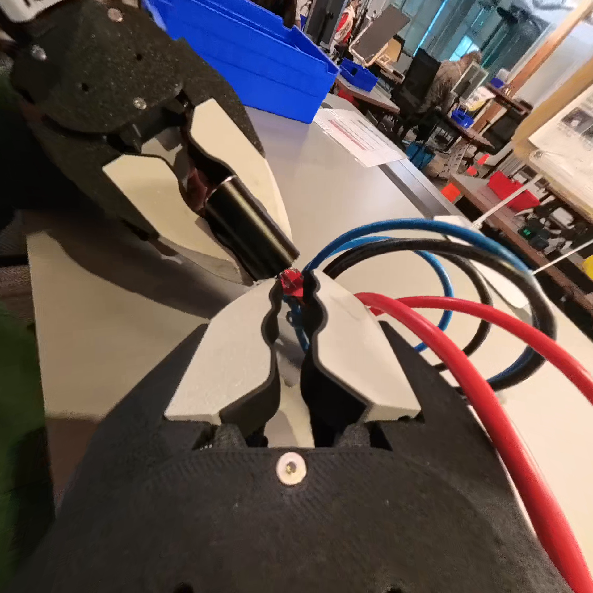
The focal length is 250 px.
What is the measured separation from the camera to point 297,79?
1.444ft

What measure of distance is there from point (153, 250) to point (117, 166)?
0.314ft

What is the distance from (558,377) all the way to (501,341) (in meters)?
0.103

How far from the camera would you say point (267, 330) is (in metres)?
0.096

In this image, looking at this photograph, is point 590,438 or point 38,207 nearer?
point 38,207

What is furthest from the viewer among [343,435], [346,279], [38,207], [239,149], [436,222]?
[346,279]

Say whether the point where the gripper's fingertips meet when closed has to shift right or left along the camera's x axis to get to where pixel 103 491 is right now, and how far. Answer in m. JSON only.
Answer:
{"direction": "left", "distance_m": 0.038}

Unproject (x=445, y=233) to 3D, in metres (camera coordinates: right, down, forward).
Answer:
(0.067, -0.028, 0.112)

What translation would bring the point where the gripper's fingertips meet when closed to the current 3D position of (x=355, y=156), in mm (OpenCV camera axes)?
(126, -291, 389)

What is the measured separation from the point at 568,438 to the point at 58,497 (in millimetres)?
469

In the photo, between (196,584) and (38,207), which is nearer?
(196,584)

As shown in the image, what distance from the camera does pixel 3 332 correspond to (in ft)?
0.703

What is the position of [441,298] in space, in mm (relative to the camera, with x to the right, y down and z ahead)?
(63, 1, 108)

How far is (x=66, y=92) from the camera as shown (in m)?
0.114

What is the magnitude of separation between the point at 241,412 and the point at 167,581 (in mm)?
32

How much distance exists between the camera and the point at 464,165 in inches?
185.81

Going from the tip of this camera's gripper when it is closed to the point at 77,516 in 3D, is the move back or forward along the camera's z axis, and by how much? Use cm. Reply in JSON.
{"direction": "back", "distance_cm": 9.7}

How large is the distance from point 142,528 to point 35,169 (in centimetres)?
27.3

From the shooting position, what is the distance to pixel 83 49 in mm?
117

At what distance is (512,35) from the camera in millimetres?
4914

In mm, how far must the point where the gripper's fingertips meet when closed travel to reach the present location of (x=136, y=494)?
112

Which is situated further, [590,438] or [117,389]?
[590,438]

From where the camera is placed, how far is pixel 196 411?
64 millimetres

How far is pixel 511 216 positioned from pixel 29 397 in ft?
6.969

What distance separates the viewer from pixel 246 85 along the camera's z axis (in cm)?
42.2

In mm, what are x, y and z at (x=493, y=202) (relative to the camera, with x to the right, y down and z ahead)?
(1229, -586, 1551)

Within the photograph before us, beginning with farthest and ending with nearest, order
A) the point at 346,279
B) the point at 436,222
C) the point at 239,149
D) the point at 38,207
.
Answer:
the point at 346,279, the point at 38,207, the point at 239,149, the point at 436,222
